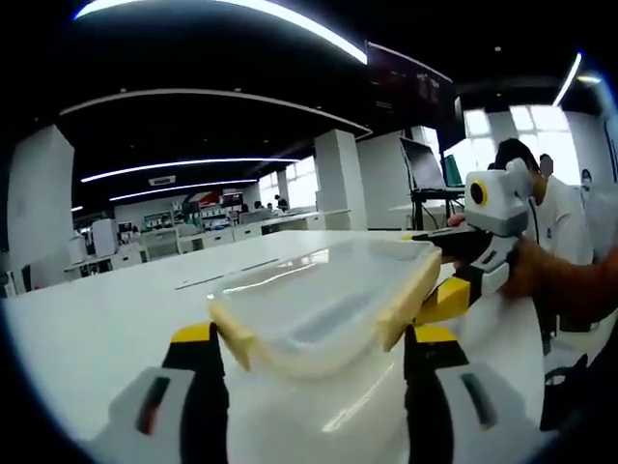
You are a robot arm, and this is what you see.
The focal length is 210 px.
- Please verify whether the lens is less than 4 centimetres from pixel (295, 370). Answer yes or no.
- No.
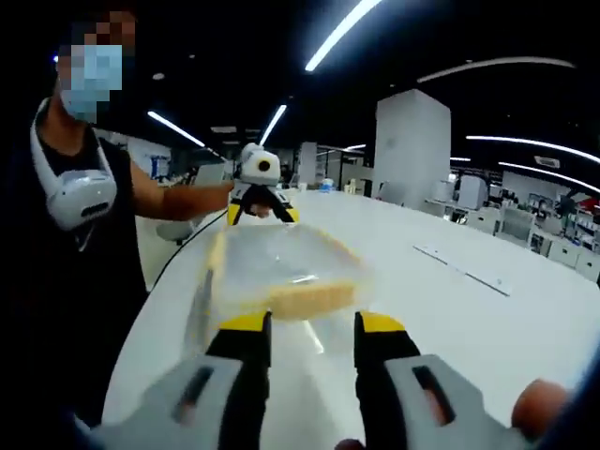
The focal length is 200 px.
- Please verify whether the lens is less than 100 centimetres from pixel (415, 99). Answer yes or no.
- No.
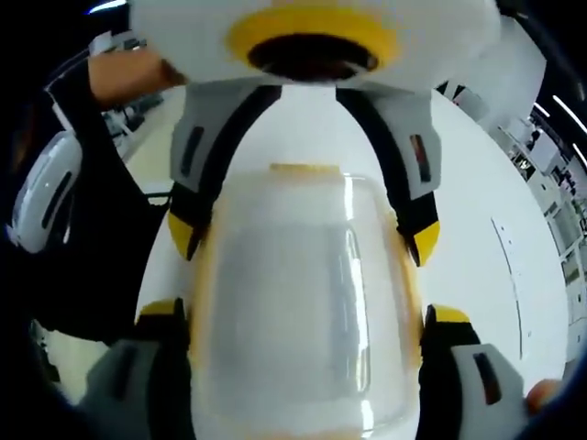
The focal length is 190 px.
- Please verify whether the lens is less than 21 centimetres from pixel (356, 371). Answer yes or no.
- Yes.
